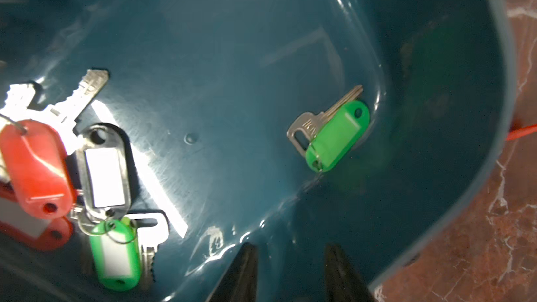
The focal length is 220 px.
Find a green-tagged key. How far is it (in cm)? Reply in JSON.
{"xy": [114, 246], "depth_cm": 12.5}
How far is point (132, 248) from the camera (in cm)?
12.8
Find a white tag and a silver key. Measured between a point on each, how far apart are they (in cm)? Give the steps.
White tag: pixel (103, 160), depth ≈ 11.4 cm
Silver key: pixel (308, 123), depth ≈ 13.2 cm
Gap in the image plane ≈ 10.9 cm
Depth gap = 13.2 − 11.4 = 1.8 cm
Total distance = √(gap in the image plane² + depth gap²) = √(10.9² + 1.8²) = 11.0 cm
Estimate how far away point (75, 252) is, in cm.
12.4
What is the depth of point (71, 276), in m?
0.126
